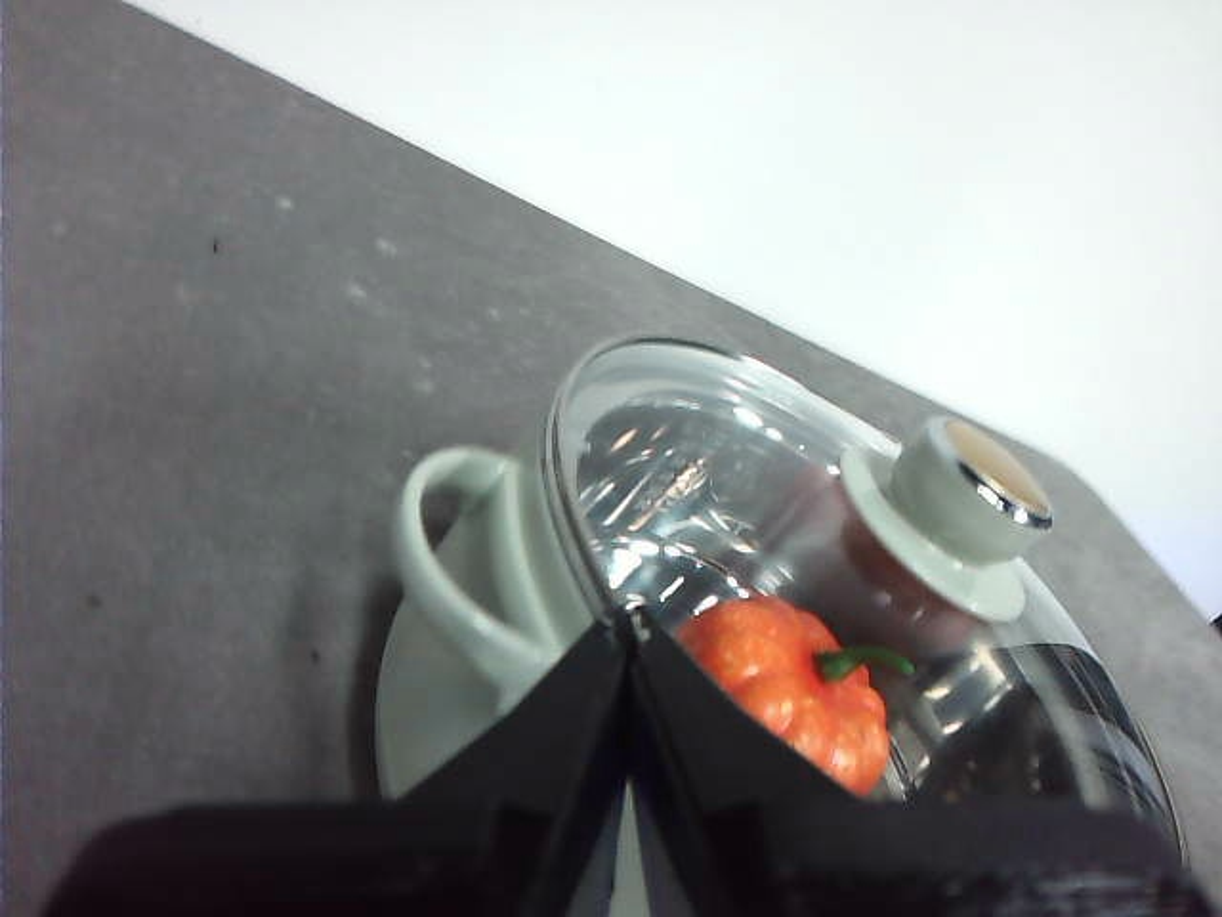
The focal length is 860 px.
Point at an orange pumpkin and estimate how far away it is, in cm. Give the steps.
Position in the image: (783, 679)
Endpoints: (716, 604), (886, 761)
Size in pixels = sqrt((886 - 716)^2 + (761 - 604)^2) = 231 px
Actual size ≈ 7.5 cm
Depth = focal length * actual size / size in pixels = 860 * 7.5 / 231 = 27.9 cm
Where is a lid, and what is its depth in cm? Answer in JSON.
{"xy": [764, 499], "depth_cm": 38.2}
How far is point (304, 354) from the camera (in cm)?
44.5
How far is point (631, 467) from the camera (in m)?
0.346
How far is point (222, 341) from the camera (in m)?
0.417
